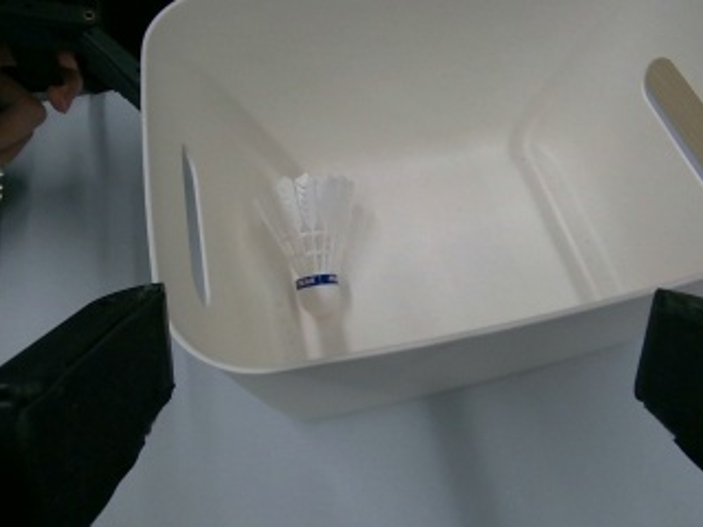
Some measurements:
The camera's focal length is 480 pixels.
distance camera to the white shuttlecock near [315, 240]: 313 millimetres
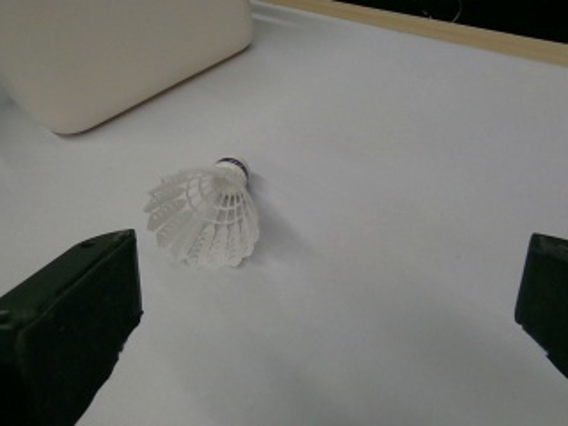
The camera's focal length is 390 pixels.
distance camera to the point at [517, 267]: 195 millimetres
